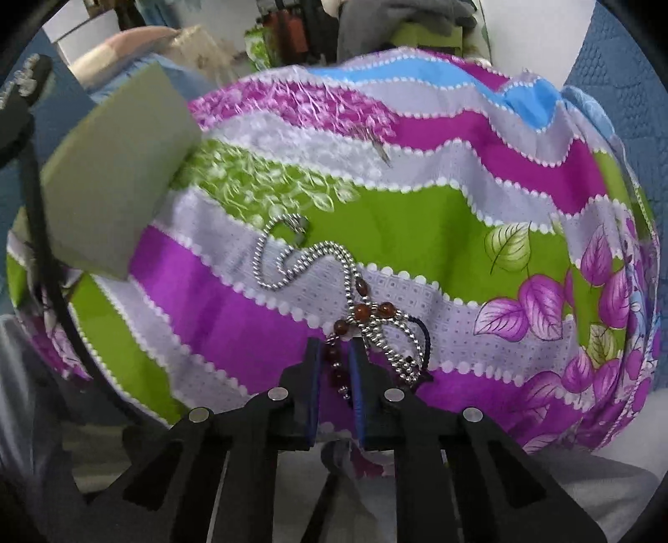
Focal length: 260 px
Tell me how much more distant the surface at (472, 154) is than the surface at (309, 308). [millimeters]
roughly 20 mm
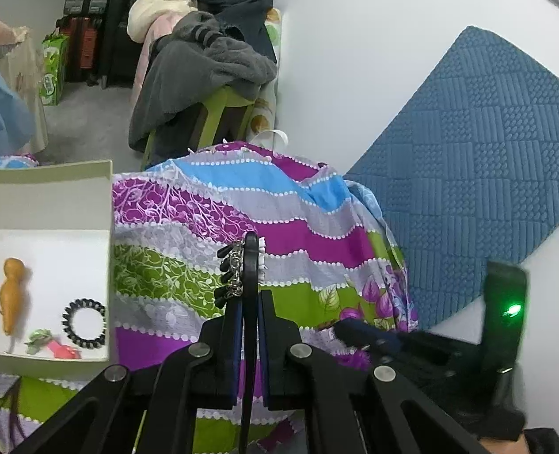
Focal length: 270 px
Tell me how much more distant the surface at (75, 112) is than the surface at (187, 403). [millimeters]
roughly 916 mm
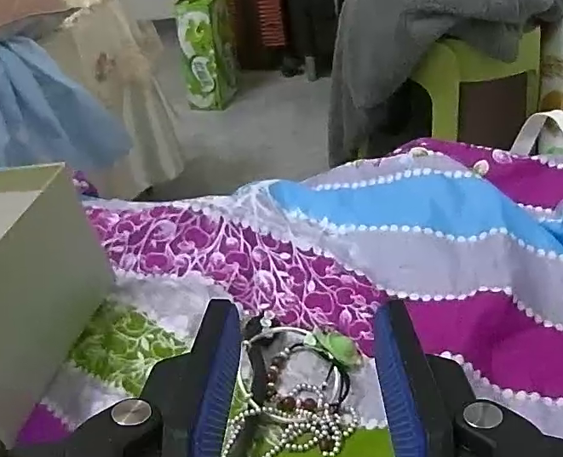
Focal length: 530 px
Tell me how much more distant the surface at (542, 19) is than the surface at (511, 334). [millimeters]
roughly 419 mm
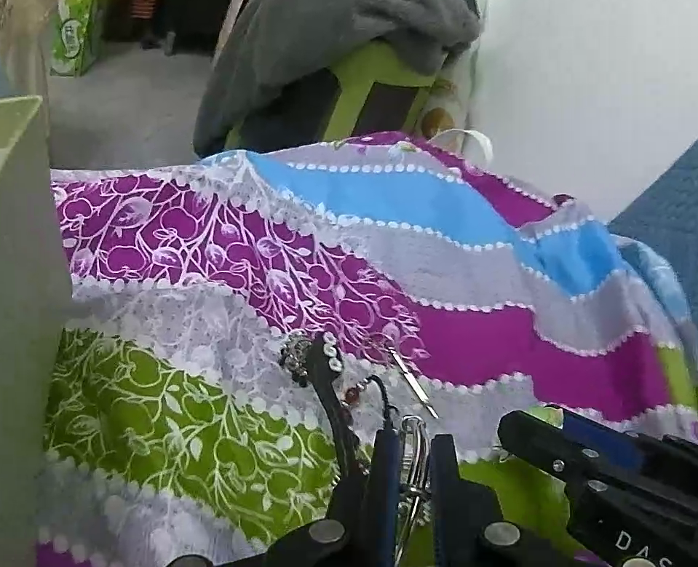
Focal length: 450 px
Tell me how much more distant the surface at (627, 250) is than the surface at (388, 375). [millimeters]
roughly 92 mm
